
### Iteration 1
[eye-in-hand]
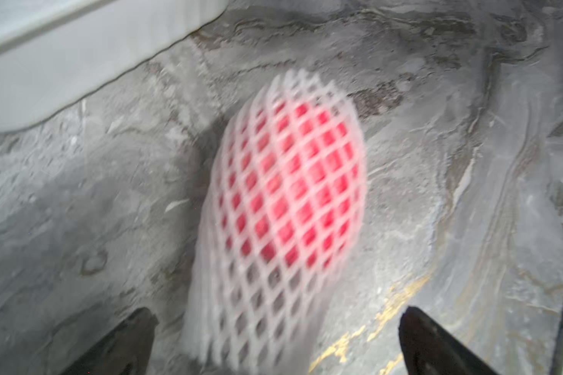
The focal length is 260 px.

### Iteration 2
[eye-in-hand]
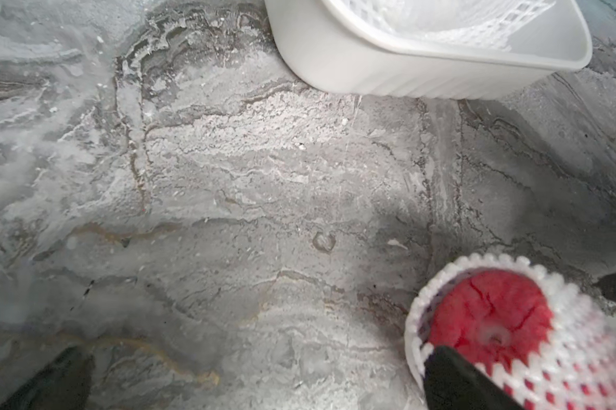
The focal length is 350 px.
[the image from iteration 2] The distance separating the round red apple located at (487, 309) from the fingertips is 0.11 meters.
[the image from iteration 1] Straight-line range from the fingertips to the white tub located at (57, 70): 0.17 meters.
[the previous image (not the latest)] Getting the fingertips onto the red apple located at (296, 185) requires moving 0.01 meters to the right, 0.03 meters up and 0.04 meters forward.
